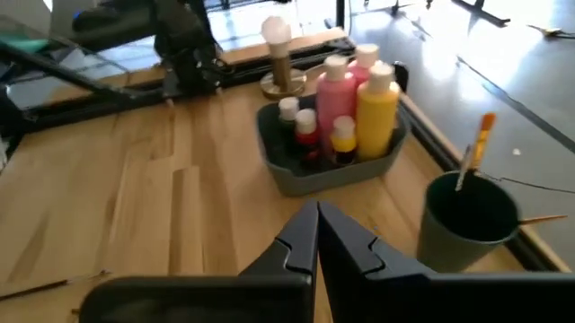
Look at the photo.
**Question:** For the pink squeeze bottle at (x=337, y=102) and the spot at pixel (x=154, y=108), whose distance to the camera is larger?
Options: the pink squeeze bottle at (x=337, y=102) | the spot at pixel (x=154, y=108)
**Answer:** the spot at pixel (x=154, y=108)

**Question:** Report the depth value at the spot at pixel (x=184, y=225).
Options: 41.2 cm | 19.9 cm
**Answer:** 41.2 cm

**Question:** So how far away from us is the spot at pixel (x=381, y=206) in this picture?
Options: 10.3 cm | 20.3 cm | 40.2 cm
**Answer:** 40.2 cm

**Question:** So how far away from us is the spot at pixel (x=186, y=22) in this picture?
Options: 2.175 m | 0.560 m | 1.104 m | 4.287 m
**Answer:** 0.560 m

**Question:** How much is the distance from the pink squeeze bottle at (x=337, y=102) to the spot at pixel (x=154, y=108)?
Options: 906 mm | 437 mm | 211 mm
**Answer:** 437 mm

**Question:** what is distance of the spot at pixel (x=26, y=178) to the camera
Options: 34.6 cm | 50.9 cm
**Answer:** 50.9 cm

